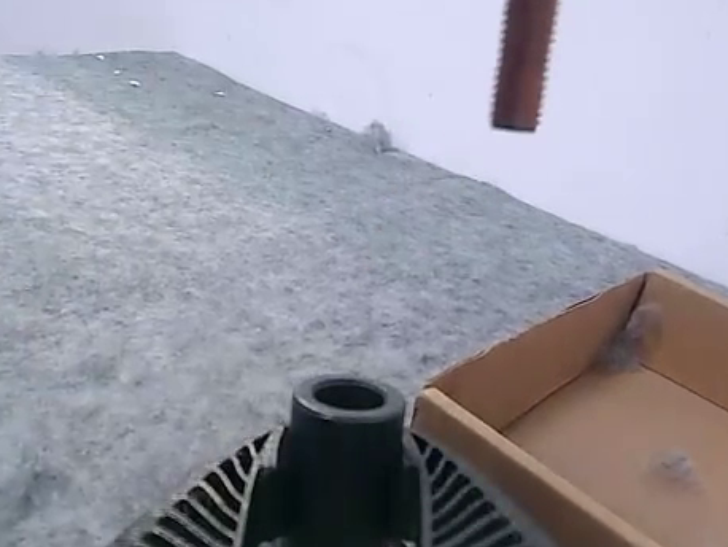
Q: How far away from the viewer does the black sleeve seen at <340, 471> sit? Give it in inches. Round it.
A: Roughly 5 in.
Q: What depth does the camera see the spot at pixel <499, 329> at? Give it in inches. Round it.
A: Around 12 in.
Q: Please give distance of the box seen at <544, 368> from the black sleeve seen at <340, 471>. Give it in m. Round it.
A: They're about 0.15 m apart.
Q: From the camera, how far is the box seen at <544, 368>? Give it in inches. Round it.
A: 10 in from the camera.
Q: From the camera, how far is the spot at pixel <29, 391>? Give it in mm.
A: The depth is 224 mm.
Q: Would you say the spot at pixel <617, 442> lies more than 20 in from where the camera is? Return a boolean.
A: false
